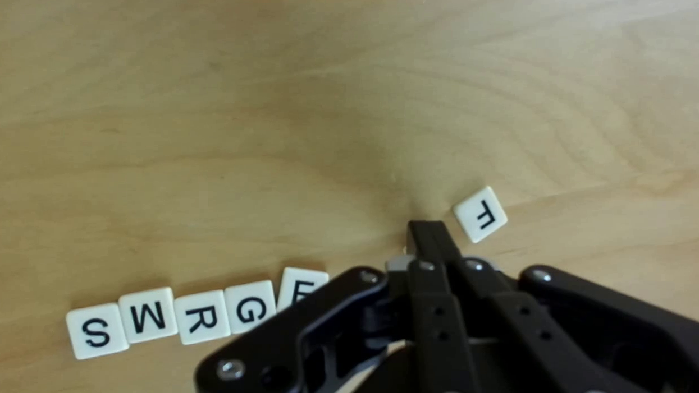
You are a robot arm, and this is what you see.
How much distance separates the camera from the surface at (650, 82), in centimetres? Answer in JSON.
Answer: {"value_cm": 18.7}
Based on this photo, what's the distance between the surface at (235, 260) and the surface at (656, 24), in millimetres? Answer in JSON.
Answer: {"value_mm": 210}
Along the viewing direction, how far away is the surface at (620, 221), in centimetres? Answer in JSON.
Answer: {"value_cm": 19.4}
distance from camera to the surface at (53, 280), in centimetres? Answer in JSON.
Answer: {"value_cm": 15.3}
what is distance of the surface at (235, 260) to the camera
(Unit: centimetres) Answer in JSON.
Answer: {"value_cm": 16.4}
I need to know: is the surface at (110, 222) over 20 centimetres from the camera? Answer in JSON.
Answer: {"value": false}
